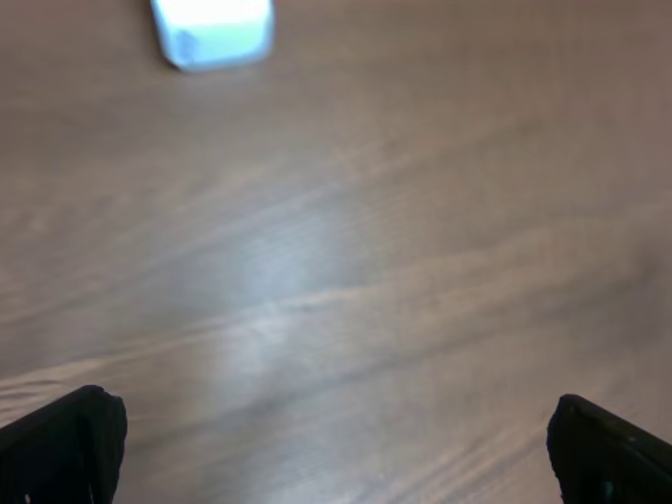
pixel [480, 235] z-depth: 0.444 m
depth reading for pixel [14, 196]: 0.349 m
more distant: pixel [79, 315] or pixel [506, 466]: Pixel [506, 466]
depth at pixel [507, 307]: 0.435 m
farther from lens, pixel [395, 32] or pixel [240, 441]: Pixel [395, 32]
